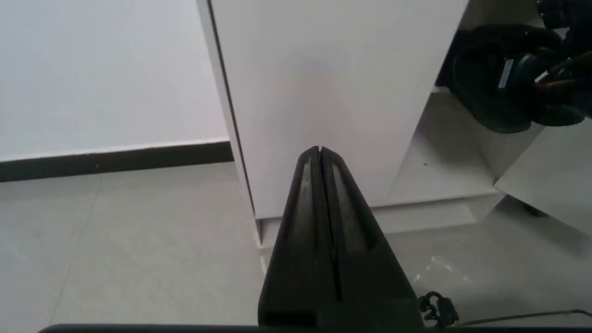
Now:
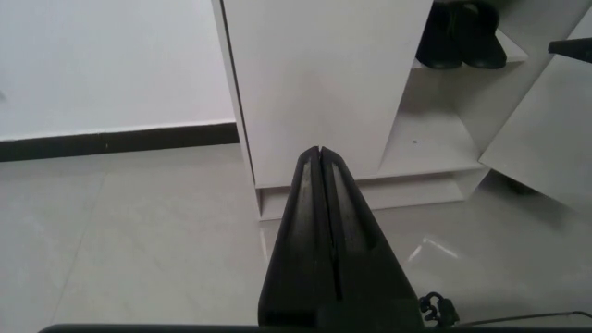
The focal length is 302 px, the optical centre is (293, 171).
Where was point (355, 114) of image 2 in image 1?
[364, 145]
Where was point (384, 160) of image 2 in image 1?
[396, 185]
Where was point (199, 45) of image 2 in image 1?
[192, 62]
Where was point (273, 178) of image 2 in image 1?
[273, 209]
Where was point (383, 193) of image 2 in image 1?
[394, 218]
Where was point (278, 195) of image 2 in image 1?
[279, 220]
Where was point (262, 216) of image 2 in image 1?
[262, 244]
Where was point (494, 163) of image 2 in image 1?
[509, 188]
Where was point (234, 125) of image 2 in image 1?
[229, 142]
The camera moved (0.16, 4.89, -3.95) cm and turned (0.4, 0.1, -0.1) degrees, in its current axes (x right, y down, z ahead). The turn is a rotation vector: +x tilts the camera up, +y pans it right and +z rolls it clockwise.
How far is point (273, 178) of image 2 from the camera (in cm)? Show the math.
In image 1: (273, 209)
Lens distortion: small
Without the rotation = (273, 209) rotated by (-0.4, -0.1, 0.1) degrees = (272, 211)
Disparity in y = 211 − 178 = 33 px
Pixels from centre = 211 − 171 = 40 px
Depth = (focal length × move down − pixels from centre × move ahead) ÷ disparity = (302 × 4.89 − 40 × (-3.95)) ÷ 33 = (1476.78 − (-158)) ÷ 33 = 1634.78 ÷ 33 = 49.5 cm
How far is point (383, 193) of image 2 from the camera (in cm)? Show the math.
In image 1: (394, 218)
Lens distortion: small
Without the rotation = (394, 218) rotated by (-0.4, -0.1, 0.1) degrees = (393, 220)
Disparity in y = 220 − 193 = 27 px
Pixels from centre = 220 − 171 = 49 px
Depth = (focal length × move down − pixels from centre × move ahead) ÷ disparity = (302 × 4.89 − 49 × (-3.95)) ÷ 27 = (1476.78 − (-193.55)) ÷ 27 = 1670.33 ÷ 27 = 61.9 cm
